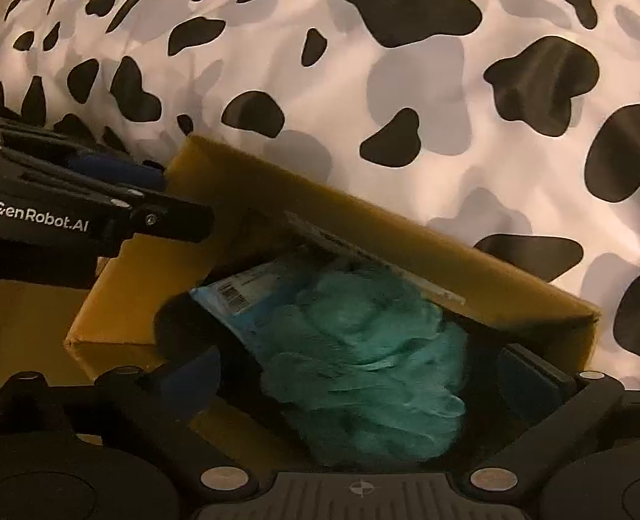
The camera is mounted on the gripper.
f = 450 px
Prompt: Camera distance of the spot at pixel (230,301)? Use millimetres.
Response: About 314 mm

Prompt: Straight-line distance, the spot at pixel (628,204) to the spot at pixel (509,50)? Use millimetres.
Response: About 120 mm

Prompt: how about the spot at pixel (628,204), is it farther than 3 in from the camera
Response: Yes

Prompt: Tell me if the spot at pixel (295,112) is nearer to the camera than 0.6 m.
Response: Yes

